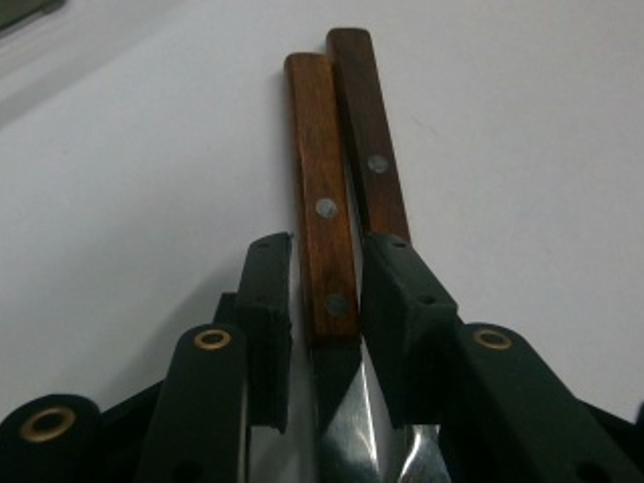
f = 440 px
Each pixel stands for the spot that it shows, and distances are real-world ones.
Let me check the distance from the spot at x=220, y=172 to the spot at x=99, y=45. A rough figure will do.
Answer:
Around 3 inches.
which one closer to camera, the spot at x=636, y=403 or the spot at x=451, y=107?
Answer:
The spot at x=636, y=403.
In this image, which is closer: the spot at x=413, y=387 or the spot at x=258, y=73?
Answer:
The spot at x=413, y=387.
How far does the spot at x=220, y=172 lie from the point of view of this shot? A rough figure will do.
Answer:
Around 5 inches.
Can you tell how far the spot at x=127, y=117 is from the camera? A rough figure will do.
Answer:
Around 5 inches.
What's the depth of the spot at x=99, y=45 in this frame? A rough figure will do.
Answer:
Around 6 inches.
